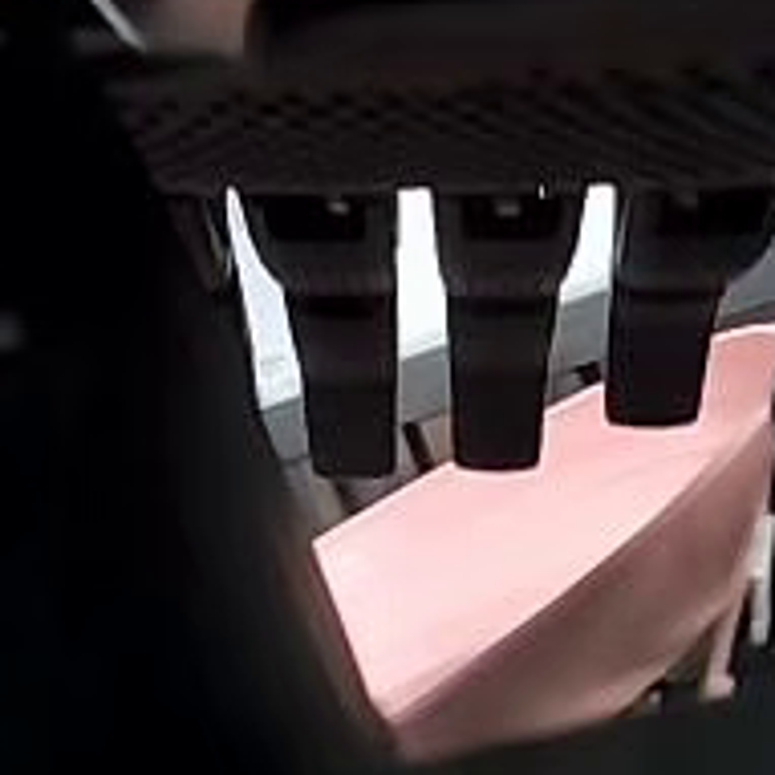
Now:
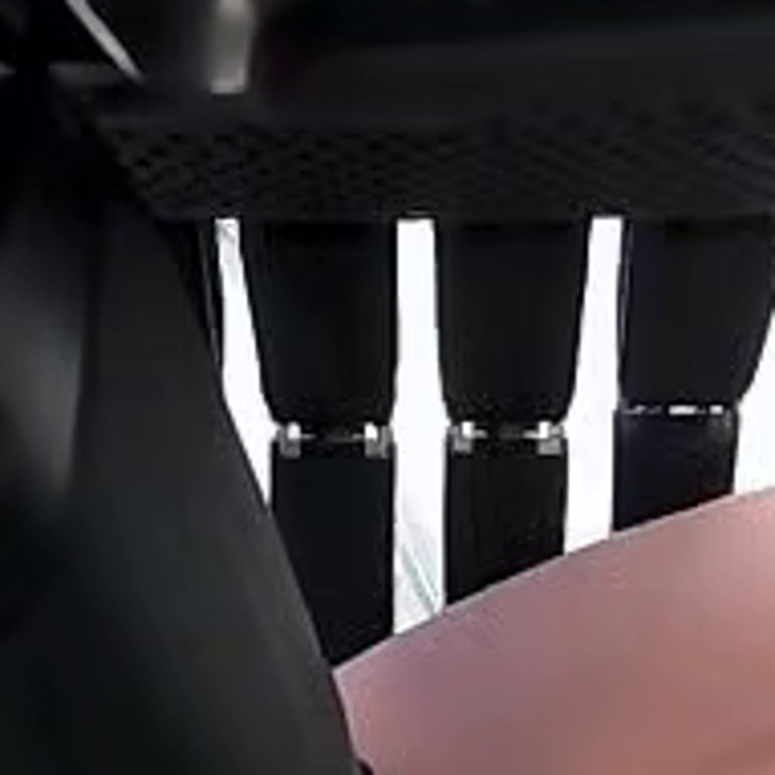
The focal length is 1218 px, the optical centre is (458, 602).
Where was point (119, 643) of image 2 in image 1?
on the gripper
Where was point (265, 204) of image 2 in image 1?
on the gripper
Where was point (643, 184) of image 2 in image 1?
on the gripper
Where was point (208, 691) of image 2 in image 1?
on the gripper
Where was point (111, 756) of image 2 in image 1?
on the gripper
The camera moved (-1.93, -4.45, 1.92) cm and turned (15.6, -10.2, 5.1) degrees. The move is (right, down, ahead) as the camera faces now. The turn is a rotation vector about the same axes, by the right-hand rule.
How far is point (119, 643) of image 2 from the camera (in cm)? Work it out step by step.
In image 1: it moves with the camera, so can't triangulate
Estimated depth: about 6.0 cm
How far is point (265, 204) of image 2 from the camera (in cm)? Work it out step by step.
In image 1: it moves with the camera, so can't triangulate
Estimated depth: about 7.1 cm
